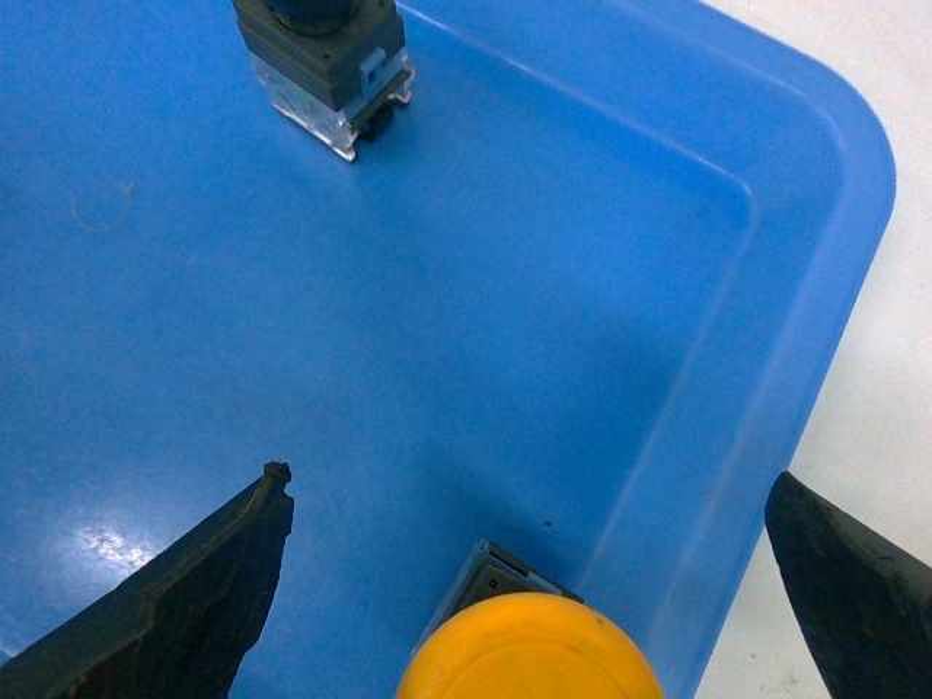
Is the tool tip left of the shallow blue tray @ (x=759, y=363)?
Yes
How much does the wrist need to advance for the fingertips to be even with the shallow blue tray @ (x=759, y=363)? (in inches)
Around 2.0 inches
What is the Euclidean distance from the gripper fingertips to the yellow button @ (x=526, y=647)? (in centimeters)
Around 2.9 centimeters
